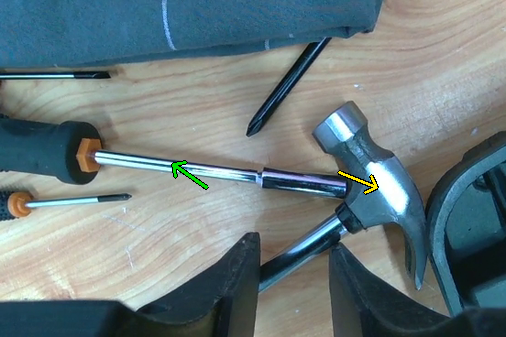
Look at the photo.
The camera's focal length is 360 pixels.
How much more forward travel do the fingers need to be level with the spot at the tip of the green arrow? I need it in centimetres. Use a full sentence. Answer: The remaining forward travel before the fingers are even with the spot at the tip of the green arrow is 2.2 centimetres.
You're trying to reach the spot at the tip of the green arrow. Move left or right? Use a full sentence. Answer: In this image, the spot at the tip of the green arrow sits on the gripper's left.
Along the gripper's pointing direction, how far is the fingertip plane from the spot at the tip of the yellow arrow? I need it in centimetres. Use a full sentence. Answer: The forward distance from the fingertips along the gripper's pointing direction to the spot at the tip of the yellow arrow is 0.5 centimetres.
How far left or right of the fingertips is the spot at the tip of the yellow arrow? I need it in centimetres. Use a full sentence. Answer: Lining my fingers up with the spot at the tip of the yellow arrow takes a sideways move of 2.9 centimetres to the right.
